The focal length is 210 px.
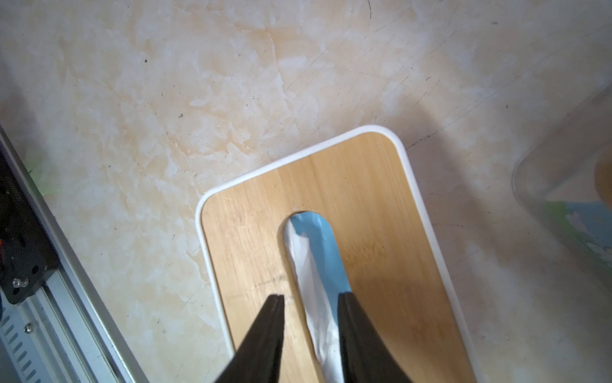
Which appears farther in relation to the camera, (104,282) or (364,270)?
(104,282)

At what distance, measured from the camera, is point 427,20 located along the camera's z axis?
0.169 m

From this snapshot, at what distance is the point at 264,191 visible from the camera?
0.116m

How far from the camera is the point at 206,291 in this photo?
19.9 centimetres

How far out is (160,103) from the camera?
0.703ft

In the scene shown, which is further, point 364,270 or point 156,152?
point 156,152

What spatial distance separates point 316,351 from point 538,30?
24.9 cm

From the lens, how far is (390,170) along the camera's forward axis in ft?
0.354

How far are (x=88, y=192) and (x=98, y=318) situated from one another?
0.123m

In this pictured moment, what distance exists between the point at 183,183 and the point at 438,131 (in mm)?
228

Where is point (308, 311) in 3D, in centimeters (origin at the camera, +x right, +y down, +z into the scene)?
(0.0, 5.8, 10.8)

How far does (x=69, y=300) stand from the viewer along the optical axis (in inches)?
9.01

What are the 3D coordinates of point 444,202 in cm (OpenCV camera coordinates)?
(10.4, 1.0, 16.3)

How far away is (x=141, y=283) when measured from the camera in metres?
0.213

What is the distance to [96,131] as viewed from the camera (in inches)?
9.02

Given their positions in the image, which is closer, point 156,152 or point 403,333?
point 403,333

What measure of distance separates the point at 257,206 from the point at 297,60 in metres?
0.135
